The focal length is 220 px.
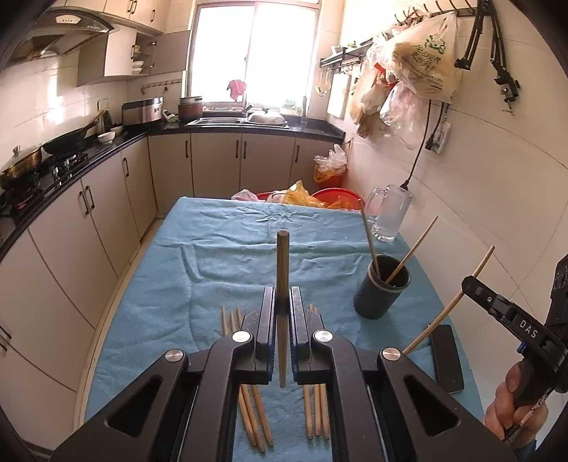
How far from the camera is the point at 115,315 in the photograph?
28.8cm

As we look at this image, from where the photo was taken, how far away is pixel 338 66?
129.8cm

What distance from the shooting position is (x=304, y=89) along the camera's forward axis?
5.456 feet

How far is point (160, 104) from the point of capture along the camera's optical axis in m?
1.229

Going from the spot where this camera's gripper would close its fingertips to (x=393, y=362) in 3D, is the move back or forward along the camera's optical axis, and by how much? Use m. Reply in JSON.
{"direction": "back", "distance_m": 0.072}

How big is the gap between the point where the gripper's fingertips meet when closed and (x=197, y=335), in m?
0.254

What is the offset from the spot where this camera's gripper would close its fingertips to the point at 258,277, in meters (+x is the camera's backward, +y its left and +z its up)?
(-0.297, 0.046, -0.046)

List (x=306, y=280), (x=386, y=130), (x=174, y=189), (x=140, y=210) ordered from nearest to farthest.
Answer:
(x=306, y=280) < (x=386, y=130) < (x=140, y=210) < (x=174, y=189)

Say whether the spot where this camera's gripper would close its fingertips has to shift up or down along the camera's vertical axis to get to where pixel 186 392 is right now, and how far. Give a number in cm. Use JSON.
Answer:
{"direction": "down", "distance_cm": 2.0}

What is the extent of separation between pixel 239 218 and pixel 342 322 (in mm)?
373

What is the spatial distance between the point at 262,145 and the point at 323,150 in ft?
1.406

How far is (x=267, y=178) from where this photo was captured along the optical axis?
5.118 feet

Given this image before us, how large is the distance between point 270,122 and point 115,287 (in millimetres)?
1547

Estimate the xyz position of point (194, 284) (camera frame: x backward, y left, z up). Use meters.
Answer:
(-0.388, 0.167, -0.090)

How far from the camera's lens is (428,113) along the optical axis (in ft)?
1.793

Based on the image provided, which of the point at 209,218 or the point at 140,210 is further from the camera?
the point at 140,210

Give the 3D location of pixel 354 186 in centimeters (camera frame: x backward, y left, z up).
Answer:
(-125.2, -43.6, 30.6)

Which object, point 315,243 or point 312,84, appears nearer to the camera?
point 315,243

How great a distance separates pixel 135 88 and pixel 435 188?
2.420m

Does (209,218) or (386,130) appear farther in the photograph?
(386,130)

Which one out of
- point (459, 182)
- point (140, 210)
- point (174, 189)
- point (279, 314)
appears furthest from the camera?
point (174, 189)

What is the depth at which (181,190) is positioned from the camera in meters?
1.562

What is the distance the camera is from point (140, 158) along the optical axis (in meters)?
1.226

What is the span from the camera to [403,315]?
15.23 inches

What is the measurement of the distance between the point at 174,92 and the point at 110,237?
4.622 ft

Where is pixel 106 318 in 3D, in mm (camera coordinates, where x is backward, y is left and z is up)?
(-899, 1023, -474)

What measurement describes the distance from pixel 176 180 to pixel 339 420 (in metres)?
1.748
